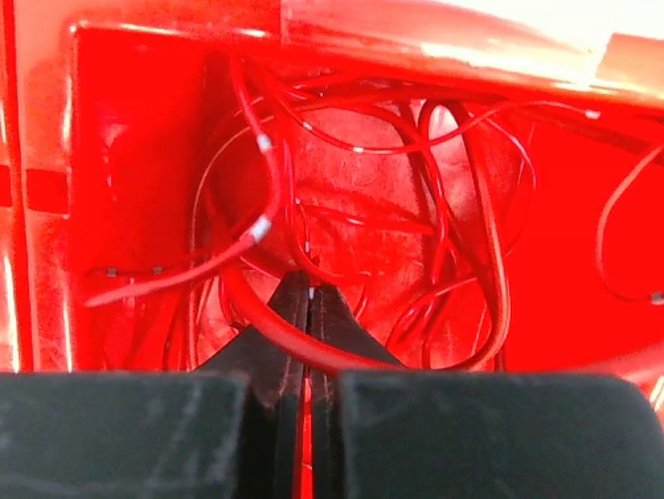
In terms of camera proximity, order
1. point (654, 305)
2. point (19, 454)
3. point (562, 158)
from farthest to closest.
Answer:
point (562, 158)
point (654, 305)
point (19, 454)

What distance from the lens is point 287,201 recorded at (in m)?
0.15

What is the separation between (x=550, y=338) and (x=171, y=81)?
0.11 meters

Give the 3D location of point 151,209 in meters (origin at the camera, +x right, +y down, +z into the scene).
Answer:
(-0.041, -0.009, 0.117)

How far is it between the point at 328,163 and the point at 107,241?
7.4 centimetres

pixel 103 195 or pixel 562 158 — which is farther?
pixel 562 158

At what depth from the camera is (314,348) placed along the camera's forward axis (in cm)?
9.1

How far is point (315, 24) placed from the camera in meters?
0.07

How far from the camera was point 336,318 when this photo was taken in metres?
0.11

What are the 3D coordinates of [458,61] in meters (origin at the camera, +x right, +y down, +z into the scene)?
(0.018, -0.027, 0.073)

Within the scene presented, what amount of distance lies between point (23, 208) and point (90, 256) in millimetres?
14

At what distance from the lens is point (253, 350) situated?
3.59 inches

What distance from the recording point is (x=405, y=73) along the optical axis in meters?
0.08

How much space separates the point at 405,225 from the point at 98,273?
0.09 metres

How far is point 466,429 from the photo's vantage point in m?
0.03

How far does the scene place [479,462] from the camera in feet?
0.10

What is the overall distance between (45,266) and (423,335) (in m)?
0.12

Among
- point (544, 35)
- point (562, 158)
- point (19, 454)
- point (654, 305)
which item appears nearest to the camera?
point (19, 454)

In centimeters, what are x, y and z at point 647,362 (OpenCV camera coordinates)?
(4.8, 1.7, 8.0)

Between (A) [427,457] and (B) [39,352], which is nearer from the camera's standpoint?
(A) [427,457]

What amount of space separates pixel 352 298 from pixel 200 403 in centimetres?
13.6

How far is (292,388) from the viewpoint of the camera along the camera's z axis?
0.07 metres
